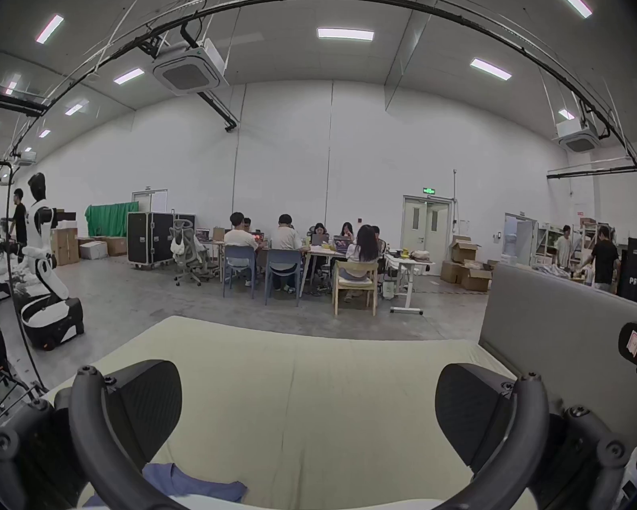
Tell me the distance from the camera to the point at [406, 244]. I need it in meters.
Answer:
About 6.01 m
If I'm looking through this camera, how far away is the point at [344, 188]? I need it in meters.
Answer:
About 5.77 m
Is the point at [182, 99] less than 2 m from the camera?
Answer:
No
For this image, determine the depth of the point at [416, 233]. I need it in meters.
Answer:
About 5.94 m
